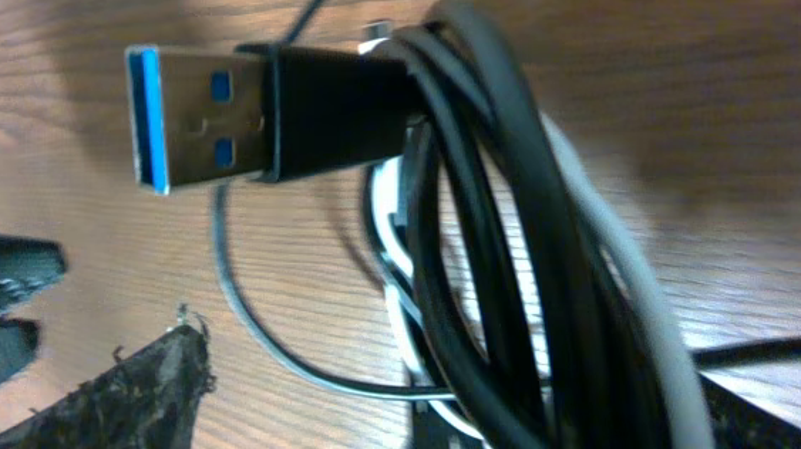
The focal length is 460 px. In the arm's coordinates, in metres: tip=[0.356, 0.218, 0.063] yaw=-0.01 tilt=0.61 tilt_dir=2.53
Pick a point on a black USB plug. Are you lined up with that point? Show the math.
Black USB plug: at (273, 112)
Going straight down, the gripper lands at: (486, 287)
Offset right in the image ≈ -0.012 m
Offset up in the image ≈ 0.052 m
Image right, in the arm's axes = (cos(yaw), sin(yaw)) = (cos(-0.01), sin(-0.01)) = (1.000, -0.010)
Image up, in the arm's axes = (-sin(yaw), cos(yaw)) = (0.010, 1.000)
Move = offset right × image right + offset up × image up = -0.012 × (1.000, -0.010) + 0.052 × (0.010, 1.000) = (-0.011, 0.052) m
Goal = tip + move = (0.356, 0.218) + (-0.011, 0.052) = (0.345, 0.270) m
Distance to move = √((-0.011)² + 0.052²) = 0.053 m
Lined up (within 0.02 m)? 0.053 ≥ 0.02, so no
